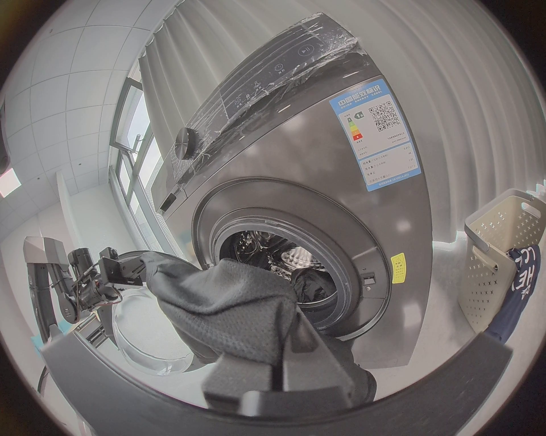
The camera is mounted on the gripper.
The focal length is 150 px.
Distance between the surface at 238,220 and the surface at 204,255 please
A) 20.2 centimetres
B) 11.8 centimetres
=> A
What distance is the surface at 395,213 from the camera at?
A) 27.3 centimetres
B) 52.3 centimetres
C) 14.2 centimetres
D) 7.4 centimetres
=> C
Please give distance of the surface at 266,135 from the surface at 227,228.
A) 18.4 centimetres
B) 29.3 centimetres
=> A
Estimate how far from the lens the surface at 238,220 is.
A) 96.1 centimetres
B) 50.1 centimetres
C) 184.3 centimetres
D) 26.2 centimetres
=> D
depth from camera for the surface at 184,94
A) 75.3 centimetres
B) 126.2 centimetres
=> A
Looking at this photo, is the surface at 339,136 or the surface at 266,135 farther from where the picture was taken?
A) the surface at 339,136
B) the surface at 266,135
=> B
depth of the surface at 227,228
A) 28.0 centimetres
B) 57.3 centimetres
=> A
